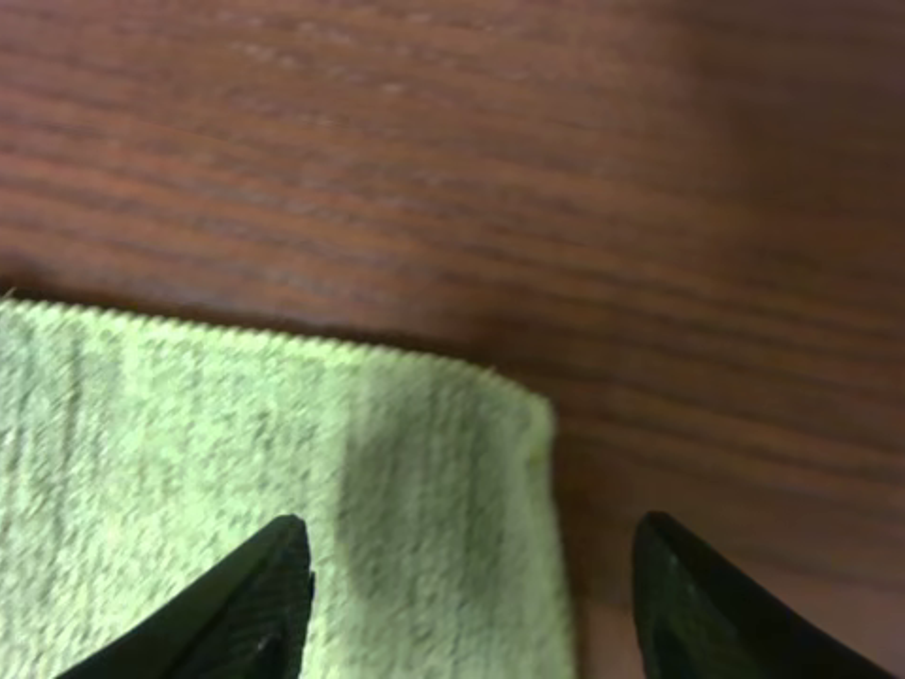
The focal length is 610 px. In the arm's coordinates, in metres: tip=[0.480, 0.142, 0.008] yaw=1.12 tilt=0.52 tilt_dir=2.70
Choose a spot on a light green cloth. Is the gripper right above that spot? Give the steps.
Light green cloth: at (95, 440)
Spot straight below the gripper: (463, 535)
Gap right in the image ≈ -0.069 m
Gap up in the image ≈ 0.017 m
Image right, in the arm's axes = (cos(yaw), sin(yaw)) = (cos(1.12), sin(1.12)) = (0.436, 0.900)
Image up, in the arm's axes = (-sin(yaw), cos(yaw)) = (-0.900, 0.436)
Move = gap right · image right + gap up · image up = -0.069 · (0.436, 0.900) + 0.017 · (-0.900, 0.436) = (-0.045, -0.055) m
Goal = tip + move = (0.480, 0.142) + (-0.045, -0.055) = (0.435, 0.087) m
Distance to move = √((-0.045)² + (-0.055)²) = 0.071 m
Lined up (within 0.02 m)? 0.071 ≥ 0.02, so no
